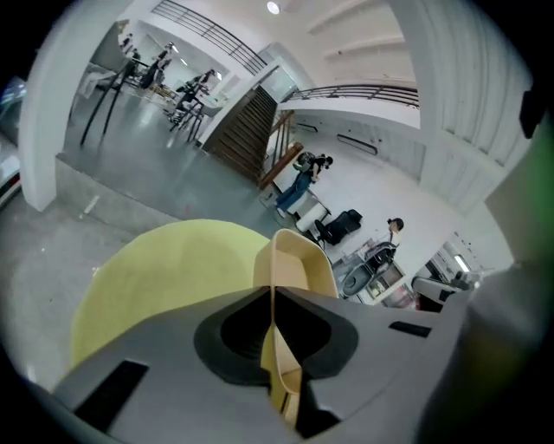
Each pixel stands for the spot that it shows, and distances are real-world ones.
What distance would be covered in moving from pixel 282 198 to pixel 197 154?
5.562 feet

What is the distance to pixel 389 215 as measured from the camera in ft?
6.573

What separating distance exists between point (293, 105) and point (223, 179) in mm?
3883

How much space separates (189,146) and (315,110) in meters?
2.965

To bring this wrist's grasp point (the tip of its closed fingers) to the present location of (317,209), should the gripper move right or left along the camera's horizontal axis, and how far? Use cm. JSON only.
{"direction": "right", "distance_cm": 85.7}

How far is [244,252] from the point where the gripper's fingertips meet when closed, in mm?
226

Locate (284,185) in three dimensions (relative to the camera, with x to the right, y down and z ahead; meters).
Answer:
(0.328, -1.256, 4.260)

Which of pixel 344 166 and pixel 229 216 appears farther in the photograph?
pixel 344 166

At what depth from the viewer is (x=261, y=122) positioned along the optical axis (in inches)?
132.54

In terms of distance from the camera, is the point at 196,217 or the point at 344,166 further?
the point at 344,166

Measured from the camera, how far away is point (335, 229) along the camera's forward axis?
7.893 feet

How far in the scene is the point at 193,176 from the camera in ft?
3.851

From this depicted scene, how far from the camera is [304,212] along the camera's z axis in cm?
331.3

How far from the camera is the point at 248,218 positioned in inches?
57.74

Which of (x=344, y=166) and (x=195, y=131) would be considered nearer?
(x=195, y=131)

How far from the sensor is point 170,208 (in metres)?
0.713

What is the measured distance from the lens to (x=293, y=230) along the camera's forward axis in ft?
7.922

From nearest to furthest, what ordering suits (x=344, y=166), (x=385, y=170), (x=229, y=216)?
(x=229, y=216) < (x=385, y=170) < (x=344, y=166)

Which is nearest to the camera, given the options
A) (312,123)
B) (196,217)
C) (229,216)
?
(196,217)

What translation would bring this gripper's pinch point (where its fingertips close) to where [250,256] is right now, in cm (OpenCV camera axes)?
(-6.9, 3.2, 21.6)

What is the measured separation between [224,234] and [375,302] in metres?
2.238

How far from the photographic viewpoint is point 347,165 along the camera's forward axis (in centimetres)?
290.3

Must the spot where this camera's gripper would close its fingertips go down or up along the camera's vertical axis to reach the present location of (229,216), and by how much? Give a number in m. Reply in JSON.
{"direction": "up", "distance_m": 0.113}

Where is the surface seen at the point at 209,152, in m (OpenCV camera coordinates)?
(-1.117, -1.221, 1.970)

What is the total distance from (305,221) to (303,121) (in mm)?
3924

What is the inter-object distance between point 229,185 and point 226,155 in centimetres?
97.5

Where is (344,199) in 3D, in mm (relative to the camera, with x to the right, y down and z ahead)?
(1576, -518, 2737)
